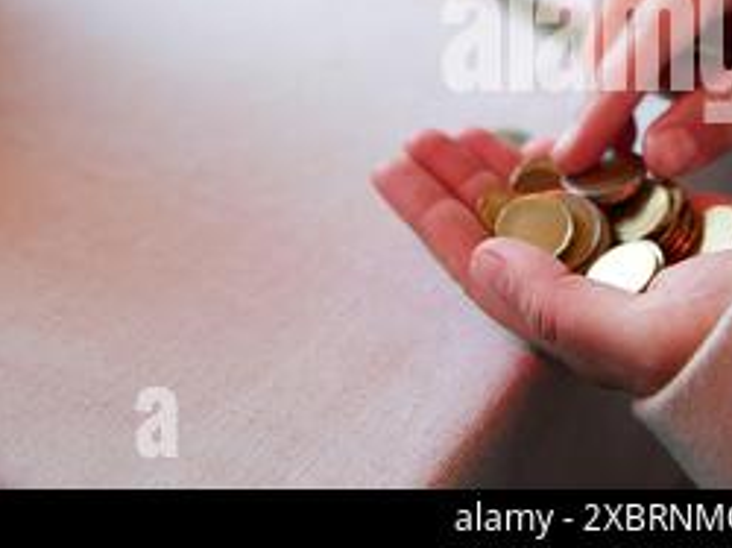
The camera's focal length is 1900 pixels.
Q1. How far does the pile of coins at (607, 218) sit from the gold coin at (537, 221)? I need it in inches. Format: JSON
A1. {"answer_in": 1.0}

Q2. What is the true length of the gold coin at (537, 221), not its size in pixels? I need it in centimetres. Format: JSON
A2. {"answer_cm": 2.4}

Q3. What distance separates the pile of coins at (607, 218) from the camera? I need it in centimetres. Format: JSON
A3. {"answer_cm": 62.4}

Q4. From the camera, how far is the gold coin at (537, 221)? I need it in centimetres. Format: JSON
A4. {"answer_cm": 61.4}

